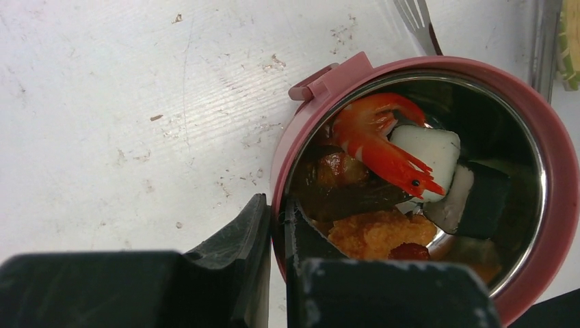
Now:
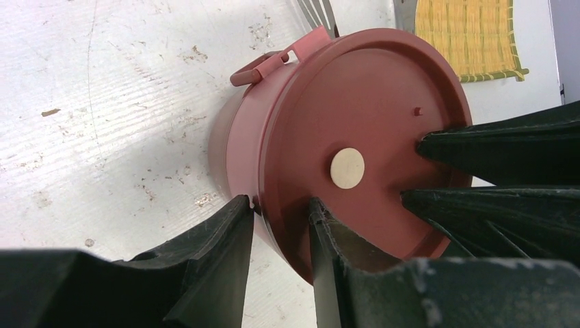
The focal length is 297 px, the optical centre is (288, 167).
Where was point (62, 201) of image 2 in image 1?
[161, 189]
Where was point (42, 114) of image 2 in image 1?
[150, 119]
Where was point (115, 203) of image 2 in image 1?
[199, 195]
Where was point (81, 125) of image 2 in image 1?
[177, 128]
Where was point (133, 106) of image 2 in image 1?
[217, 112]
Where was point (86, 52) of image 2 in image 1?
[183, 66]
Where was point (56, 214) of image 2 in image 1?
[157, 199]
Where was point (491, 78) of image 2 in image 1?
out of view
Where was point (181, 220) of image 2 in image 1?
hidden
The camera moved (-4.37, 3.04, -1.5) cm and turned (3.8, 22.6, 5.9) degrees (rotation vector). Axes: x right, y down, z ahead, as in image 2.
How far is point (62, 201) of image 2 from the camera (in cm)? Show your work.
Same point in image 1: (161, 189)
Lens distortion: small
Without the rotation = (161, 189) rotated by (-3.8, -22.6, -5.9) degrees = (-14, 244)
Shift in x = -14 - 62 = -76 px
Pixels from centre = -14 - 288 = -302 px
Depth = (focal length × move right - pixels from centre × move ahead) / shift = (297 × (-4.37) - (-302) × (-1.5)) / (-76) = (-1297.89 - 453) / (-76) = -1750.89 / (-76) = 23.0 cm
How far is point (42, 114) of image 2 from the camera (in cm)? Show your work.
Same point in image 1: (150, 119)
Lens distortion: small
Without the rotation = (150, 119) rotated by (-3.8, -22.6, -5.9) degrees = (-39, 153)
Shift in x = -39 - 42 = -81 px
Pixels from centre = -39 - 288 = -327 px
Depth = (focal length × move right - pixels from centre × move ahead) / shift = (297 × (-4.37) - (-327) × (-1.5)) / (-81) = (-1297.89 - 490.5) / (-81) = -1788.39 / (-81) = 22.1 cm
